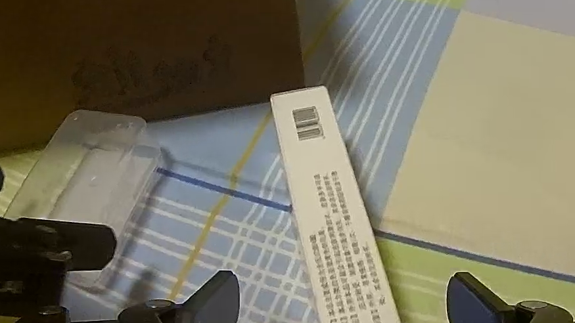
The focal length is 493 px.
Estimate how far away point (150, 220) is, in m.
0.230
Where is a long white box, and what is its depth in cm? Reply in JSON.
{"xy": [337, 228], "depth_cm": 17.9}
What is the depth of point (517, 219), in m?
0.221
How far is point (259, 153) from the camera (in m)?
0.251
